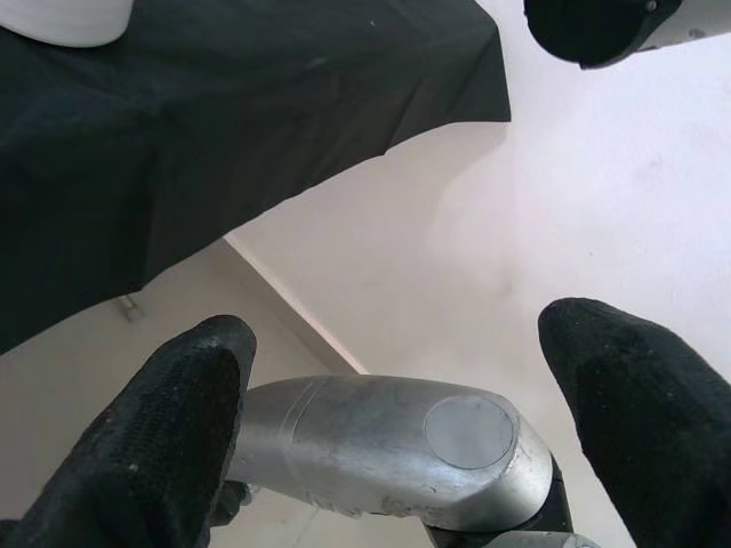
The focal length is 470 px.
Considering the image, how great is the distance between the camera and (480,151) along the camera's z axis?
680 millimetres

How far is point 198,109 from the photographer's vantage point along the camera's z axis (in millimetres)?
254

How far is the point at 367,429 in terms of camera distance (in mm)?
309

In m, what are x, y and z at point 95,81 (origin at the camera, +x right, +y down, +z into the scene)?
(-0.124, -0.088, 0.211)

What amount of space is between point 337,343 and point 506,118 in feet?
2.248

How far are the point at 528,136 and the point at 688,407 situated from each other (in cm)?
63.1

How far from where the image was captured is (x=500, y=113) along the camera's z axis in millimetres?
619

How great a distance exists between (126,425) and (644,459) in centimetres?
7.5

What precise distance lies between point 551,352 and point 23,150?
0.685ft

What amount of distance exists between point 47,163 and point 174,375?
0.175 m

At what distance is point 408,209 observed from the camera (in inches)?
31.58

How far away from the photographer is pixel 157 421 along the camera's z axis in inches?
2.63

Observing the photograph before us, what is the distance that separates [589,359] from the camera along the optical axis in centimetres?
8.1

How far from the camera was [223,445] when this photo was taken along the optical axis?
0.245 feet

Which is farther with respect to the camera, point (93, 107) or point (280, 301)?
point (280, 301)

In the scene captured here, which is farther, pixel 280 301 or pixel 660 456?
pixel 280 301

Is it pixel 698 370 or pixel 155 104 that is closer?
pixel 698 370

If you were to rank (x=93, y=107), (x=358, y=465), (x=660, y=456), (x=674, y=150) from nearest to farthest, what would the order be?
1. (x=660, y=456)
2. (x=93, y=107)
3. (x=358, y=465)
4. (x=674, y=150)

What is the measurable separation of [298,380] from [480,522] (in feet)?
0.597

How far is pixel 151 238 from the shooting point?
28.5 centimetres

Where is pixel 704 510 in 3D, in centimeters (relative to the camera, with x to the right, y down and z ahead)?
(4.3, 3.0, 5.8)

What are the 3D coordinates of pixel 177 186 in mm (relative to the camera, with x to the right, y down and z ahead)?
(-111, -51, 273)

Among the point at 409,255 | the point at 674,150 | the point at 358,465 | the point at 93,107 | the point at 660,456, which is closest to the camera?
the point at 660,456
